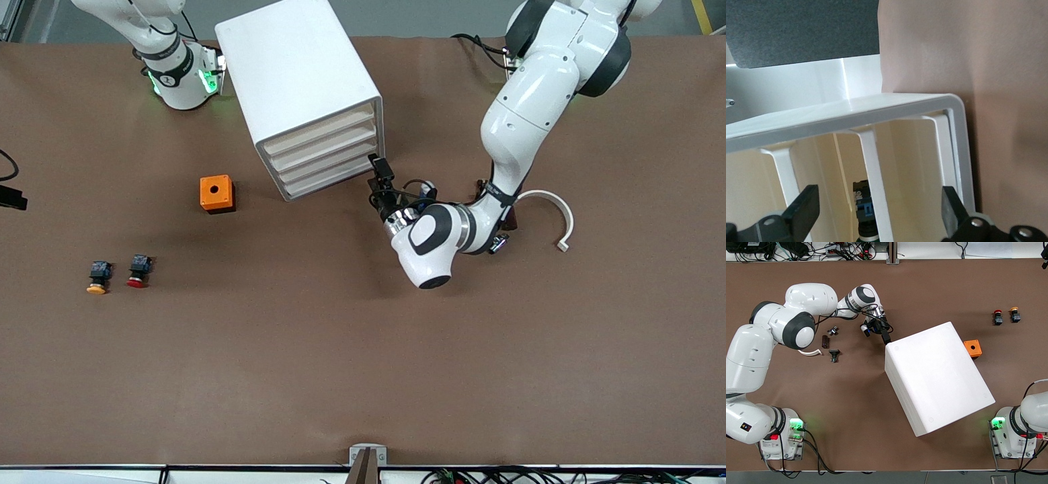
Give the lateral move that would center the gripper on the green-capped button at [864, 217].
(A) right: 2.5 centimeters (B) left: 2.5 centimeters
(B) left: 2.5 centimeters
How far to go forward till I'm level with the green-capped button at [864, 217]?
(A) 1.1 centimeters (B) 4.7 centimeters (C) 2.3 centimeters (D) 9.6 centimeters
(D) 9.6 centimeters
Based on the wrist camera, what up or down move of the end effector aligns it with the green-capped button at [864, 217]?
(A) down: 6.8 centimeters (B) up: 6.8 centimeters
(A) down: 6.8 centimeters
